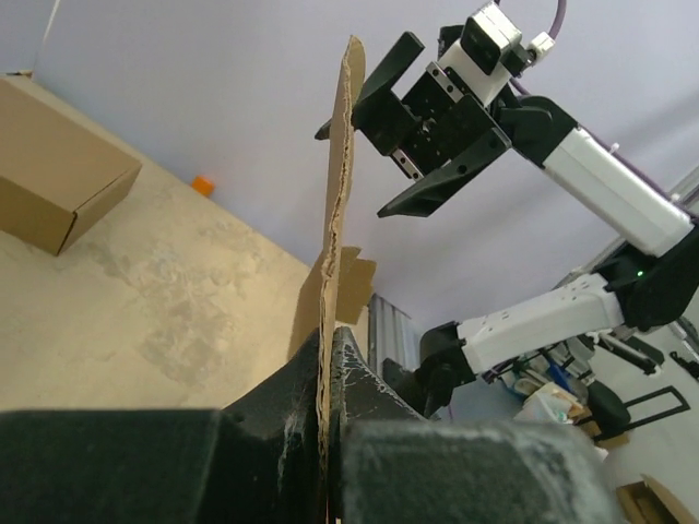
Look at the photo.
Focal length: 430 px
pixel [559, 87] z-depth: 0.705 m.
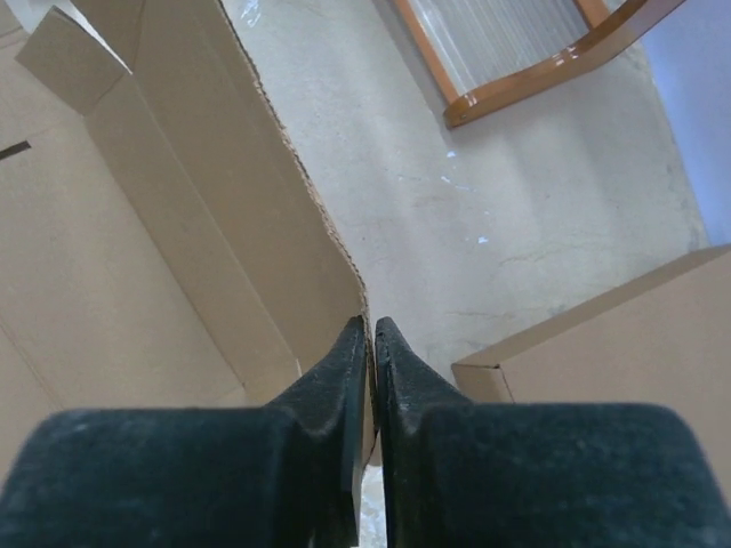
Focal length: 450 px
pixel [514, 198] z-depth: 0.358 m.
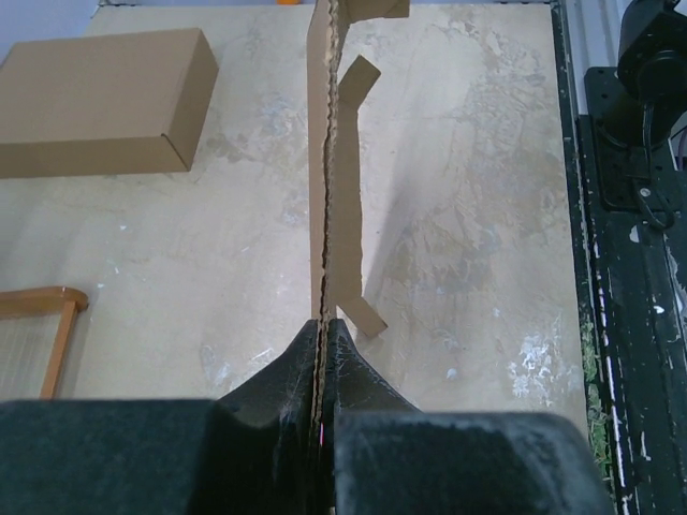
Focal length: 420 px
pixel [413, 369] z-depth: 0.364 m.
